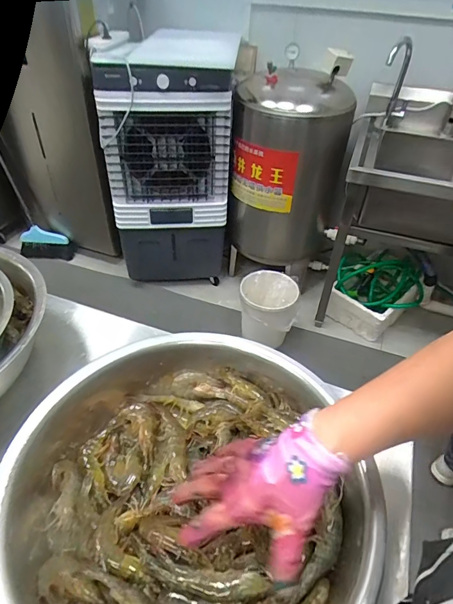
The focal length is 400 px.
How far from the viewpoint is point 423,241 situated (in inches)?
53.14

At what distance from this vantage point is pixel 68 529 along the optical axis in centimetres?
42.3

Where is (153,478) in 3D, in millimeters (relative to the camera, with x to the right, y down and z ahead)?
(-89, 213, 483)

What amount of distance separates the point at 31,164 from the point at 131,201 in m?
0.58

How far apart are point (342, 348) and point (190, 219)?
84.1cm

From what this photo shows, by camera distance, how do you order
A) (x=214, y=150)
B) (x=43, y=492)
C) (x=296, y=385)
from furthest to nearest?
(x=214, y=150) > (x=296, y=385) > (x=43, y=492)

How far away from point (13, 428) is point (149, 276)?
136.9 cm

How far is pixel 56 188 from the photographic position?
185.4 cm

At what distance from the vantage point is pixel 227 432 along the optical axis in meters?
0.51

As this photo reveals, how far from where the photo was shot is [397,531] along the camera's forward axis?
0.47 metres

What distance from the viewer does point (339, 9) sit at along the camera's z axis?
3.632ft

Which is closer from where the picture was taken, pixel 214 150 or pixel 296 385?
pixel 296 385

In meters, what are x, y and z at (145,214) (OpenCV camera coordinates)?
(-0.330, -0.359, 1.640)

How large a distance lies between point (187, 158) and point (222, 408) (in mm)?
1227

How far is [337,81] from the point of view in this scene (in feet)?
4.51

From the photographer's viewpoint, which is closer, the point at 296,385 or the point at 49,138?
the point at 296,385

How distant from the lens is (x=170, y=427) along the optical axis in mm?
528

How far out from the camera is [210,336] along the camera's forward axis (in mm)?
542

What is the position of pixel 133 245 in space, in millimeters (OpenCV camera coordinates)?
(-410, -246, 1756)

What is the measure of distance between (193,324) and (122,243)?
517 millimetres

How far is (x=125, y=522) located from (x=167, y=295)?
1.52 meters

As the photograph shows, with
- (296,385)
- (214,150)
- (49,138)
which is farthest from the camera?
(49,138)

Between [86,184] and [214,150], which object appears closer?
[214,150]
